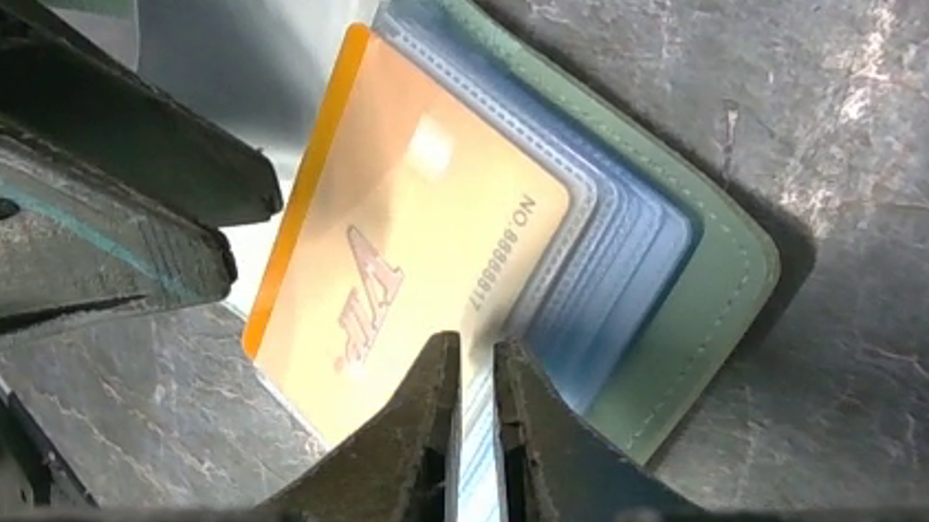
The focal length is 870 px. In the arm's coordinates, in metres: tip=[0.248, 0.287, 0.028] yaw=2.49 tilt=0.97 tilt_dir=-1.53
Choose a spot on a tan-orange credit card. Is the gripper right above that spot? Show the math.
Tan-orange credit card: pixel (419, 223)
Where the gripper would land: (539, 334)
Gap right in the image: about -0.014 m
Gap up in the image: about 0.022 m
Image right, in the arm's axes = (cos(yaw), sin(yaw)) = (cos(2.49), sin(2.49)) = (-0.795, 0.606)
Image up, in the arm's axes = (-sin(yaw), cos(yaw)) = (-0.606, -0.795)
Move = gap right * image right + gap up * image up = -0.014 * (-0.795, 0.606) + 0.022 * (-0.606, -0.795) = (-0.002, -0.026) m
Target = tip + move = (0.248, 0.287) + (-0.002, -0.026) = (0.246, 0.261) m
Distance to move = sqrt((-0.002)^2 + (-0.026)^2) = 0.026 m
Lined up (within 0.02 m)? 0.026 >= 0.02, so no
